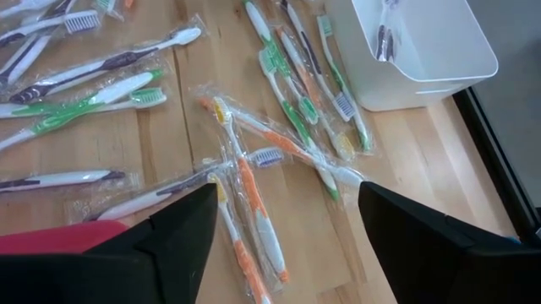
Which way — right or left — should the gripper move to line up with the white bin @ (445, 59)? right
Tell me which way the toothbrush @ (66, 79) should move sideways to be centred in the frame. right
